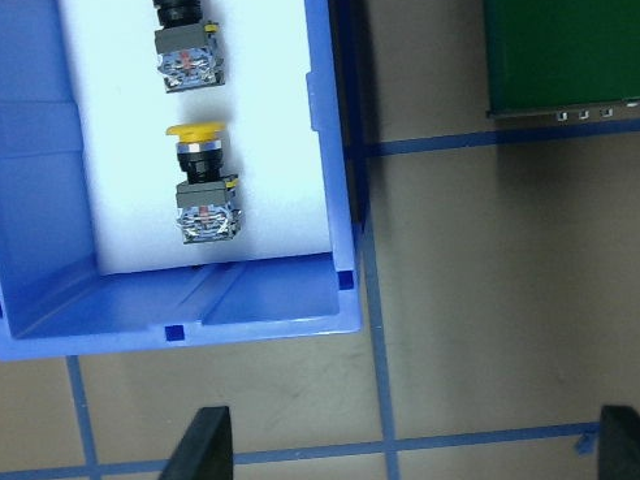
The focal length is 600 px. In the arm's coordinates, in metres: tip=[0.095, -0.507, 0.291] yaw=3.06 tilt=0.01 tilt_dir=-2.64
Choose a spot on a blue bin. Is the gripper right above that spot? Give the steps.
Blue bin: at (51, 306)
Going straight down, the gripper lands at: (390, 235)
Gap right in the picture ≈ -0.207 m
Gap up in the picture ≈ -0.024 m
Picture right, in the arm's axes = (cos(yaw), sin(yaw)) = (cos(3.06), sin(3.06)) = (-0.997, 0.082)
Picture up, in the arm's axes = (-sin(yaw), cos(yaw)) = (-0.082, -0.997)
Move = gap right × picture right + gap up × picture up = -0.207 × (-0.997, 0.082) + (-0.024) × (-0.082, -0.997) = (0.208, 0.007) m
Goal = tip + move = (0.095, -0.507) + (0.208, 0.007) = (0.303, -0.500) m
Distance to move = √(0.208² + 0.007²) = 0.208 m
Lined up (within 0.02 m)? 0.208 ≥ 0.02, so no
